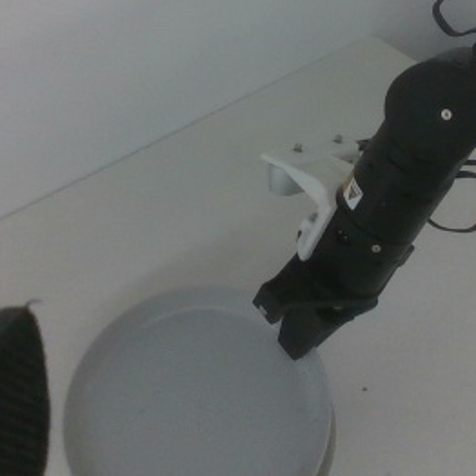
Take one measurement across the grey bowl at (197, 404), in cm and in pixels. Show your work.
Actual span ≈ 19.3 cm
Edges: (71, 381), (326, 381)
Apparent span = 326 - 71 = 255 px
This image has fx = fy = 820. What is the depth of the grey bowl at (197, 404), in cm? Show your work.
Depth = focal length · actual span / apparent span = 820 · 19.3 / 255 = 62.1 cm
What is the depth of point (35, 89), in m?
0.708
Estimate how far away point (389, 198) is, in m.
0.499
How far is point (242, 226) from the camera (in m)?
0.759
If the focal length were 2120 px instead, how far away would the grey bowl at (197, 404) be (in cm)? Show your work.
Depth = focal length · actual span / apparent span = 2120 · 19.3 / 255 = 160.5 cm
